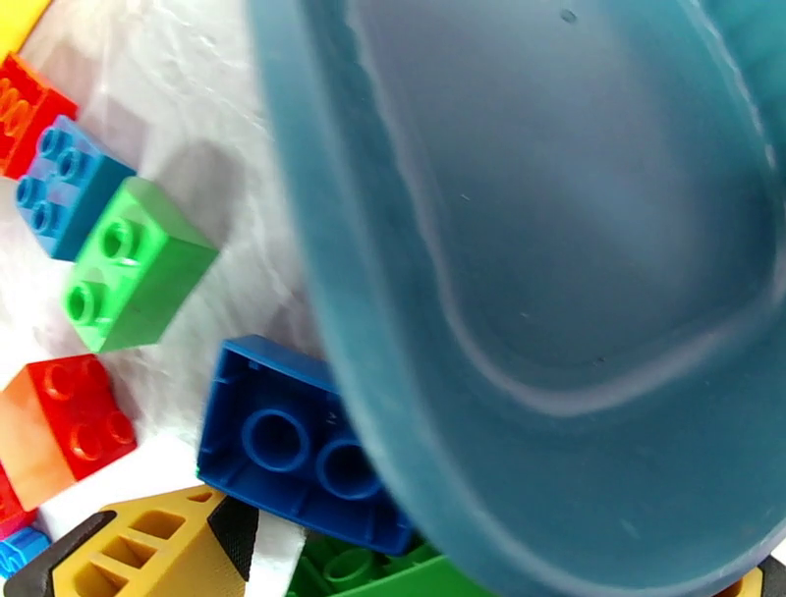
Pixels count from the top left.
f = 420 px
Prompt: Give the fingertip-relative position of the blue lego at (x=279, y=449), gripper frame. In centimetres, please. Roughly is fine.
Response: Left: 3 cm / up: 2 cm / back: 0 cm.

Prompt: Give the fingertip-relative position of the green brick at (x=142, y=259), gripper frame. In centimetres, please. Roughly is fine.
Response: Left: 5 cm / up: 6 cm / forward: 1 cm.

